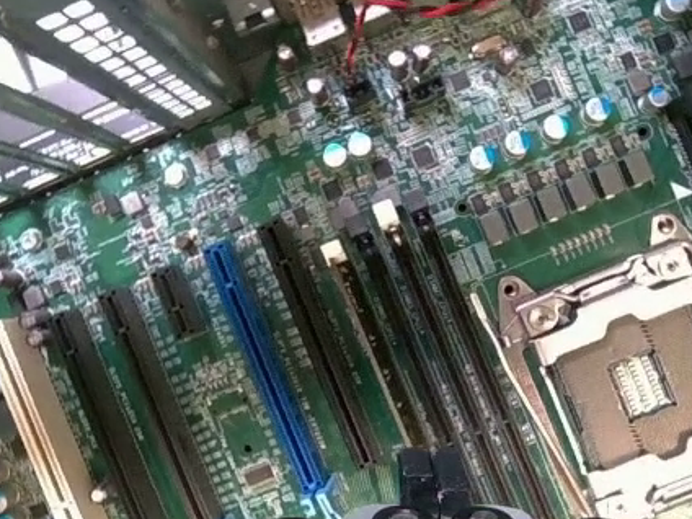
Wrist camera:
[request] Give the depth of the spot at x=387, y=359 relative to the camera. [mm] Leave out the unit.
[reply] 219
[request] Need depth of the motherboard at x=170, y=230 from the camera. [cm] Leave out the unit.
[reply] 23.2
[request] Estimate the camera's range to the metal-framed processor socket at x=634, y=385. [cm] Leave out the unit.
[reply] 21.0
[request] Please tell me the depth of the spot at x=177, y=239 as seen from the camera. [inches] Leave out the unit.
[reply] 8.9
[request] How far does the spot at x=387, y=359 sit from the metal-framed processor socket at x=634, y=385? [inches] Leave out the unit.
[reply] 3.3
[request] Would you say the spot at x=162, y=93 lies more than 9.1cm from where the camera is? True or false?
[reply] True
